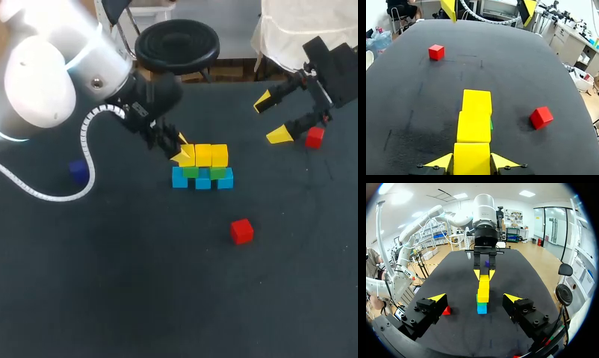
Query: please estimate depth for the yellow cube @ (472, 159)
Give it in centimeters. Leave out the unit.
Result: 9.1
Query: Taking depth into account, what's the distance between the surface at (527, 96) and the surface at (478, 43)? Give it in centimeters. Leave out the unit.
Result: 25.4
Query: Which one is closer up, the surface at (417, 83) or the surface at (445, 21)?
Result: surface at (417, 83)
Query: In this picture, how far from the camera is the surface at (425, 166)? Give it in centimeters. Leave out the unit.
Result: 7.0
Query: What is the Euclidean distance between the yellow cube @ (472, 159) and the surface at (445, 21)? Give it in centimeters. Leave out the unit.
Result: 64.6
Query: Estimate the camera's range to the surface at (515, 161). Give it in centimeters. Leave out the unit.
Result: 17.6
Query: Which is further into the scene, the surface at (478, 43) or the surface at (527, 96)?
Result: surface at (478, 43)
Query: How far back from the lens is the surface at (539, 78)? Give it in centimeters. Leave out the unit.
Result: 34.3
